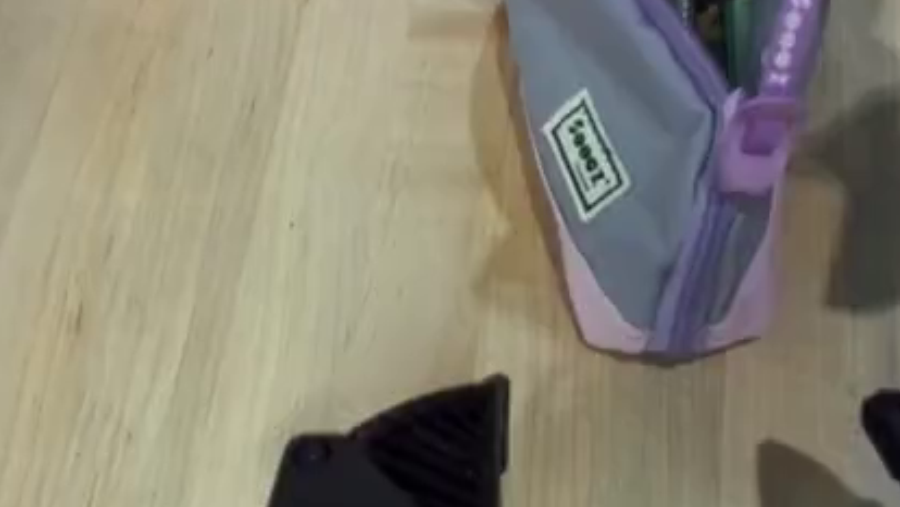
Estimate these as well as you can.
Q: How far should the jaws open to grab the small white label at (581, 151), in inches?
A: 0.8in
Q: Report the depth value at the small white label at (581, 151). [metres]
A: Estimated at 0.259m.
